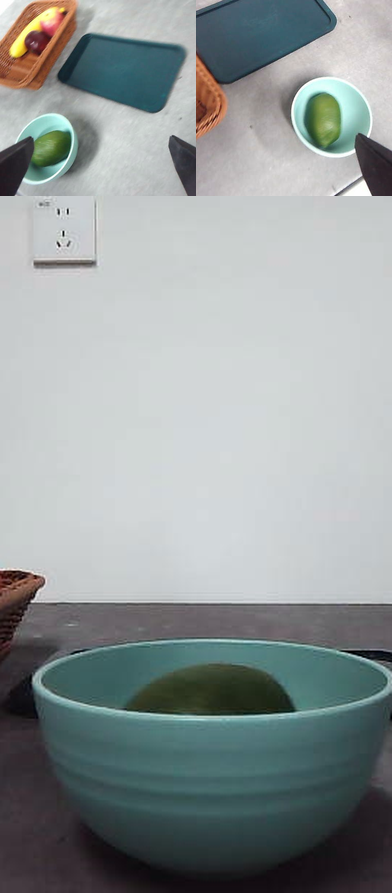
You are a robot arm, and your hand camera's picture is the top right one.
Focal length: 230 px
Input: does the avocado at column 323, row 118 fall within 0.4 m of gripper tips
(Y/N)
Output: Y
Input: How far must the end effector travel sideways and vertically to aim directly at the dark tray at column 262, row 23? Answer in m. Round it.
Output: 0.03 m left, 0.03 m up
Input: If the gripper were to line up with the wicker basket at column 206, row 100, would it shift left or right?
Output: left
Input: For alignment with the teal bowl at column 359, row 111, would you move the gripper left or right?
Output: right
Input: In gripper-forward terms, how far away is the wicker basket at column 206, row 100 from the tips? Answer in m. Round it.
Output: 0.22 m
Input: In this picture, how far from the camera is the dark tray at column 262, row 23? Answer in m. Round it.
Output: 0.45 m
